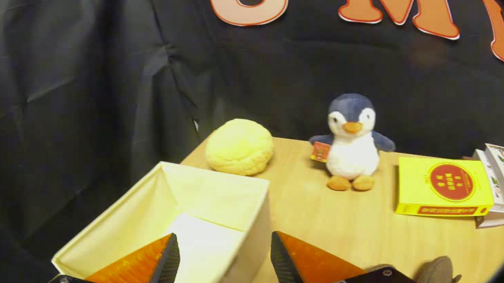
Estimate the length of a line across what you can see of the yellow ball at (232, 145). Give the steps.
True size ~ 15.9 cm
Edges: (206, 142), (273, 151)
Apparent size = sqrt((273 - 206)**2 + (151 - 142)**2) = 68 px
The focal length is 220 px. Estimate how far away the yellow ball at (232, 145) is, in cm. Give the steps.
Depth = focal length * true size / apparent size = 220 * 15.9 / 68 = 51.4 cm
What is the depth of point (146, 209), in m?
0.353
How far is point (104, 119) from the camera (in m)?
0.702
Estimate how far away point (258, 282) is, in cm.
29.4
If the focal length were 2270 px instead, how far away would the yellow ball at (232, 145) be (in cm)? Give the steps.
Depth = focal length * true size / apparent size = 2270 * 15.9 / 68 = 530.8 cm
